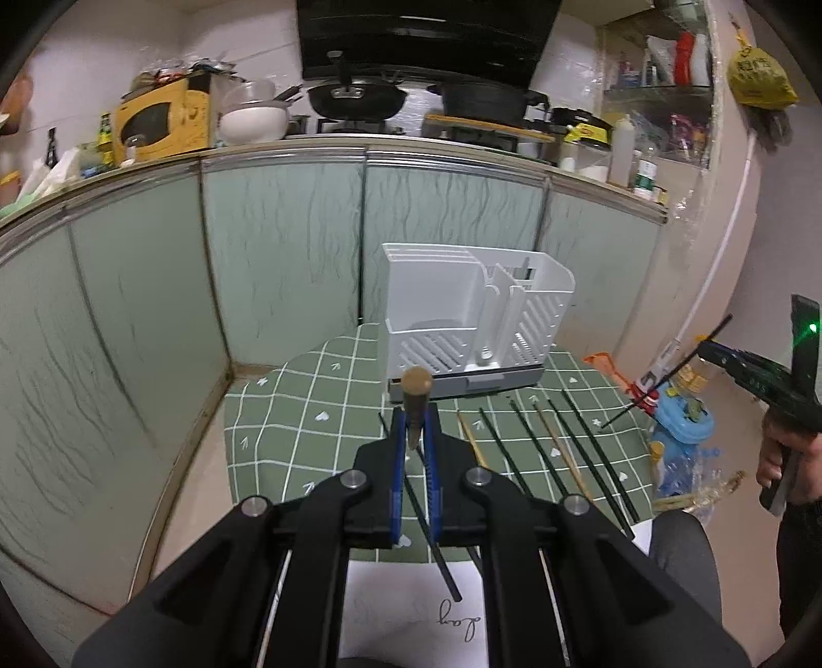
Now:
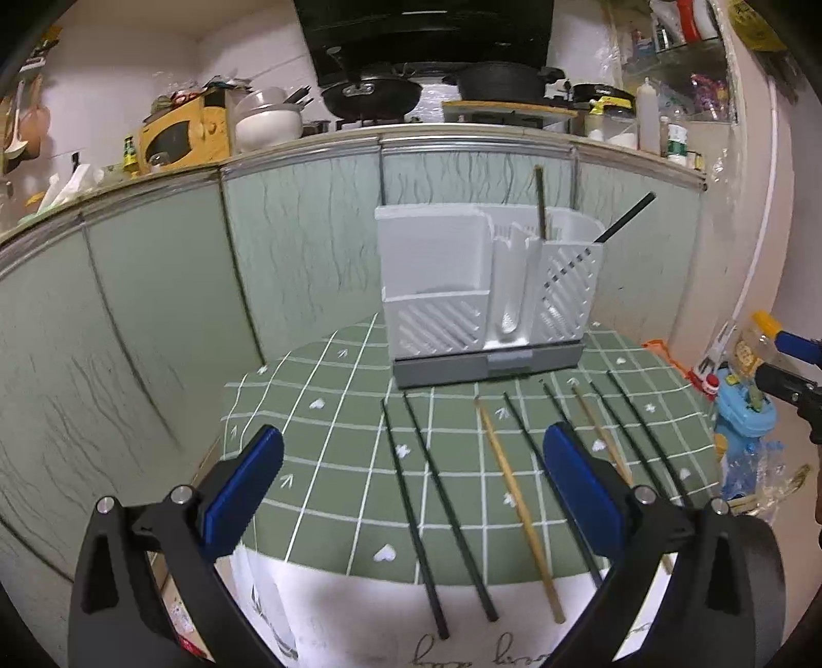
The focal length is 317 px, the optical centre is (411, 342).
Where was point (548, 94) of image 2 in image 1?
[529, 116]
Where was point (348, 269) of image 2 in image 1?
[321, 272]
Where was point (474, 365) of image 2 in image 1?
[457, 385]
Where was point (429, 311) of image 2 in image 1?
[426, 341]
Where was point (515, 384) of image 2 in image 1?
[487, 400]
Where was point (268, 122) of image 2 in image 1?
[256, 118]
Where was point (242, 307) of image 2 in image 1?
[212, 301]
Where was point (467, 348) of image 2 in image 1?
[452, 371]
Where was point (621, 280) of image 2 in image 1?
[575, 298]
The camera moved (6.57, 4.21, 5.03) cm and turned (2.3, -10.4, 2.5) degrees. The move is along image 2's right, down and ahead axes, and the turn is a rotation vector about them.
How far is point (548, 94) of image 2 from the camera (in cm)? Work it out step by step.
Match in image 1: (529, 116)
Lens distortion: too large to triangulate
Depth ≈ 88.6 cm
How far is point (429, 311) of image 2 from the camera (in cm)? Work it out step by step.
Match in image 1: (426, 341)
Lens distortion: small
Corrected for the turn = (426, 341) rotated by (-2.3, 10.4, -2.5) degrees = (485, 352)
Shift in x = 485 - 429 = 56 px
Pixels from centre = 485 - 411 = 74 px
Depth = (focal length × move right - pixels from centre × move ahead) / shift = (317 × 6.57 - 74 × 5.03) / 56 = (2082.69 - 372.22) / 56 = 1710.47 / 56 = 30.5 cm
